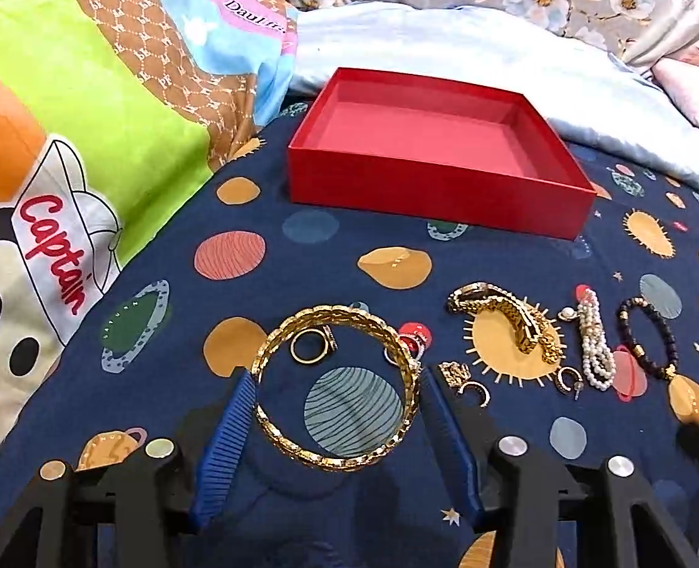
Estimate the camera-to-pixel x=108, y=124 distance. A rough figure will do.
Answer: approx. 21 cm
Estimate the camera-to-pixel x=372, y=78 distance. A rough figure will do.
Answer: approx. 43 cm
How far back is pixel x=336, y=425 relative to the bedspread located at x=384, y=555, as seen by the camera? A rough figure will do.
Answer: approx. 4 cm
